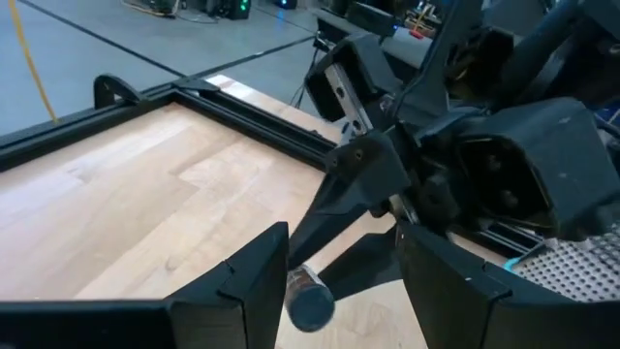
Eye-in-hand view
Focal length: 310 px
[INFO] depth to point <304, 289>: 12.1 cm
[INFO] point <432, 213> camera depth: 16.6 cm
[INFO] point <421, 176> camera distance: 16.4 cm
